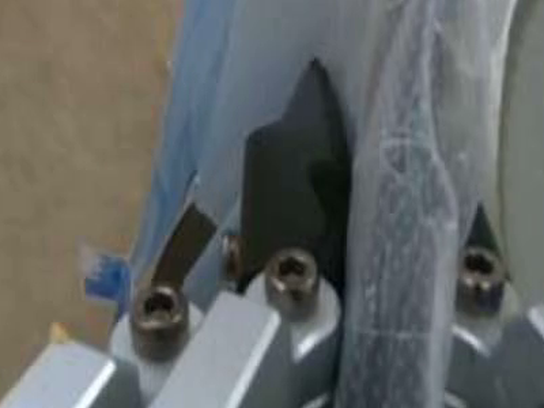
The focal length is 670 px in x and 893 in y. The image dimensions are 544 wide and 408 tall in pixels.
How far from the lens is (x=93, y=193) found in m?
0.49

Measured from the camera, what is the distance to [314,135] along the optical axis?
0.12 meters

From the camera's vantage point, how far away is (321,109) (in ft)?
0.39

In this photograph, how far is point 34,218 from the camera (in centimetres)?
46.7

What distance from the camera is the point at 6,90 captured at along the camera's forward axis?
0.48 m

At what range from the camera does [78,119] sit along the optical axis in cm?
49.8
